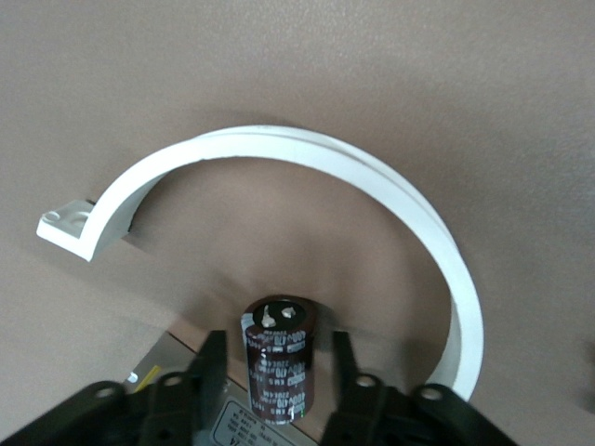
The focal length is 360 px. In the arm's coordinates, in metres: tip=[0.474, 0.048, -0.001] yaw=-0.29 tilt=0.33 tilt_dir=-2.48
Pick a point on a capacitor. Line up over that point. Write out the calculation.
Capacitor: at (277, 322)
Going straight down, the gripper lands at: (277, 363)
Error right in the picture ≈ 0.003 m
Error up in the picture ≈ 0.030 m
Picture right, in the arm's axes = (cos(yaw), sin(yaw)) = (cos(-0.29), sin(-0.29)) = (0.958, -0.286)
Picture up, in the arm's axes = (-sin(yaw), cos(yaw)) = (0.286, 0.958)
Move = error right × picture right + error up × picture up = 0.003 × (0.958, -0.286) + 0.030 × (0.286, 0.958) = (0.011, 0.028) m
New position = tip + move = (0.474, 0.048) + (0.011, 0.028) = (0.485, 0.076) m
Distance to move = √(0.011² + 0.028²) = 0.030 m
Lined up to begin with (within 0.02 m)? 0.030 ≥ 0.02, so no
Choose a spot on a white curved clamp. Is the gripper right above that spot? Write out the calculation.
White curved clamp: at (84, 228)
Going straight down, the gripper lands at: (277, 363)
Error right in the picture ≈ -0.070 m
Error up in the picture ≈ 0.069 m
Picture right, in the arm's axes = (cos(yaw), sin(yaw)) = (cos(-0.29), sin(-0.29)) = (0.958, -0.286)
Picture up, in the arm's axes = (-sin(yaw), cos(yaw)) = (0.286, 0.958)
Move = error right × picture right + error up × picture up = -0.070 × (0.958, -0.286) + 0.069 × (0.286, 0.958) = (-0.047, 0.086) m
New position = tip + move = (0.474, 0.048) + (-0.047, 0.086) = (0.427, 0.134) m
Distance to move = √((-0.047)² + 0.086²) = 0.098 m
Lined up (within 0.02 m)? 0.098 ≥ 0.02, so no
